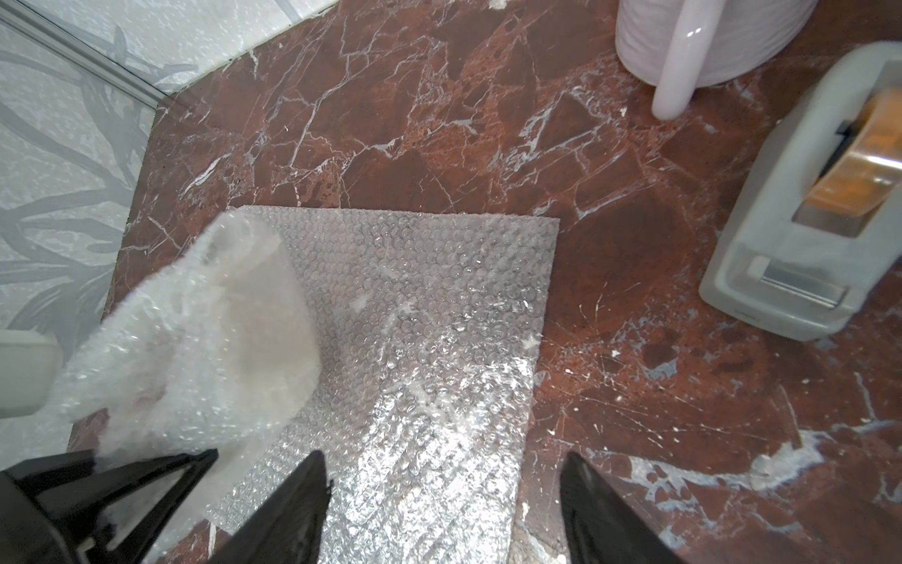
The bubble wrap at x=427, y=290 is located 6.9 inches from the end effector's fingertips.
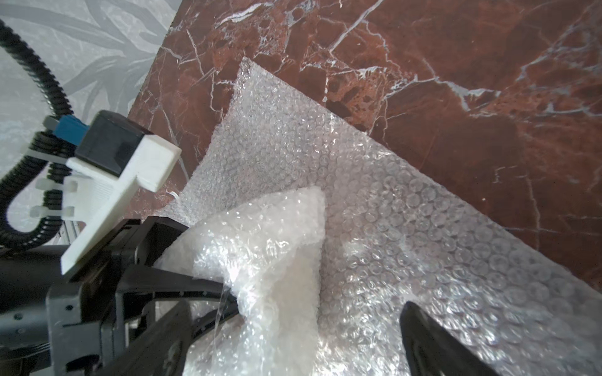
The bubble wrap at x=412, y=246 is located 4.6 inches from the end effector's fingertips.
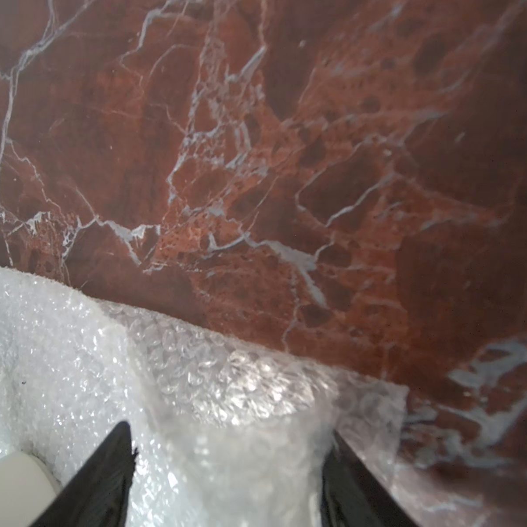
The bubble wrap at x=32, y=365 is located 6.2 inches from the end effector's fingertips.
